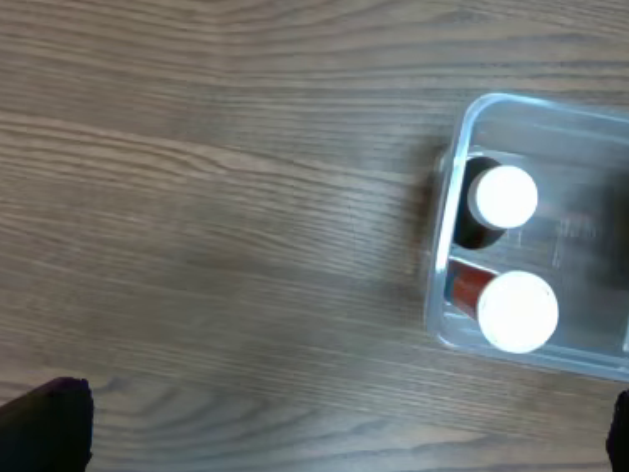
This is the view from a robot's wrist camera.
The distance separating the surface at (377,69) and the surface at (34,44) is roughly 9.0 in.
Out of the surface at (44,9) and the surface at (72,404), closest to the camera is the surface at (72,404).
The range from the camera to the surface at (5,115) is 14.5 in.
